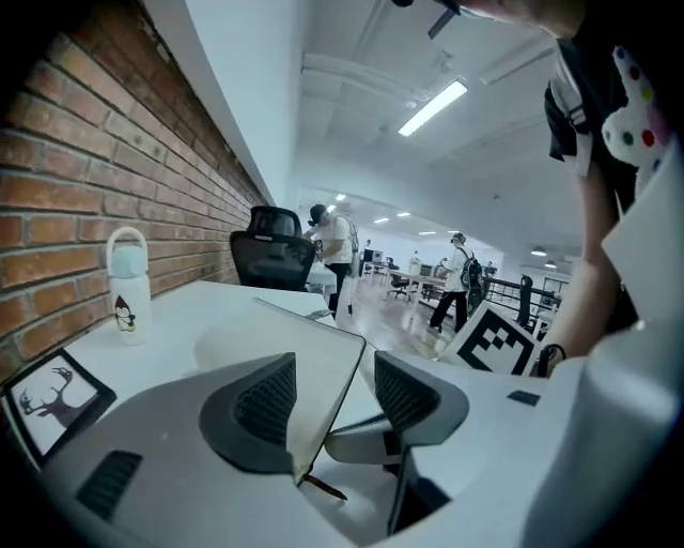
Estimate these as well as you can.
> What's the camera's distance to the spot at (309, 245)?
32.3 inches from the camera.
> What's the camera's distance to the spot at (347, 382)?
9.4 inches from the camera.
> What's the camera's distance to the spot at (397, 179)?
114.5 inches from the camera.
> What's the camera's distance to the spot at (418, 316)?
116.6 inches from the camera.
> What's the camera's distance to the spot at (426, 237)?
180.9 inches from the camera.
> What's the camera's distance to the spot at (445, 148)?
87.1 inches from the camera.
